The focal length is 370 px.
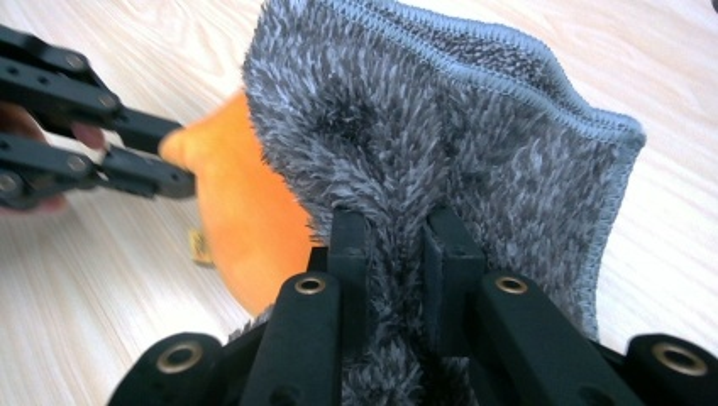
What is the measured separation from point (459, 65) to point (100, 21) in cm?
38.2

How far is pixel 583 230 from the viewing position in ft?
0.342

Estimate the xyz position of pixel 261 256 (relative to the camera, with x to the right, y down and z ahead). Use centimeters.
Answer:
(-3.4, 1.9, 12.9)

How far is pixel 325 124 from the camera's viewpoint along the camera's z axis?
0.093m

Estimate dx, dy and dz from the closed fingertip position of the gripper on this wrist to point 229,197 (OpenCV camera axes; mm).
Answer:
(-59, -9, 31)

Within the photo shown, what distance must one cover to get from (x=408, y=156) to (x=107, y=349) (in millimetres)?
222

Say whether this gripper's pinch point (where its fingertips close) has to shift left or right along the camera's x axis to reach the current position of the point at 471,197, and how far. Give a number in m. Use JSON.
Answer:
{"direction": "right", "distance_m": 0.023}

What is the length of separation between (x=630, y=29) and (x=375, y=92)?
0.862 feet

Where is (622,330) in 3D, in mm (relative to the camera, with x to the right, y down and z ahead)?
(130, 63, 180)

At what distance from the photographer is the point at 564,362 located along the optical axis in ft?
0.165

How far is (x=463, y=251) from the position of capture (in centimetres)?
7.5

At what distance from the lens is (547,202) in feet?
0.334

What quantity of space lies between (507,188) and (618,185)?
0.033 m

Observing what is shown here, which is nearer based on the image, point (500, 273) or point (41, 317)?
point (500, 273)

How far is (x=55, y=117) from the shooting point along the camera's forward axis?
16.3 centimetres

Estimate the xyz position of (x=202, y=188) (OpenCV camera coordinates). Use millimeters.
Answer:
(-63, -6, 149)

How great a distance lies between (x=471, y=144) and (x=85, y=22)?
40.2 cm

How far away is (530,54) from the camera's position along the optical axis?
9.4cm

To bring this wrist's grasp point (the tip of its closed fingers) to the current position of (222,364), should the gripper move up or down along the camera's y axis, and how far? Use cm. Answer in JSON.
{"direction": "down", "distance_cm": 1.9}

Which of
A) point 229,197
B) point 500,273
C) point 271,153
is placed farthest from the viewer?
point 229,197

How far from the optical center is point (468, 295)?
0.074 meters

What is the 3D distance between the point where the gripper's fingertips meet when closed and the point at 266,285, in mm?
50

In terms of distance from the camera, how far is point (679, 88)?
0.754ft

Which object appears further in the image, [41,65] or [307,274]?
[41,65]

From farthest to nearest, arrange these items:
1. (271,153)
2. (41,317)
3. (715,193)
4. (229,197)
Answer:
(41,317)
(715,193)
(229,197)
(271,153)
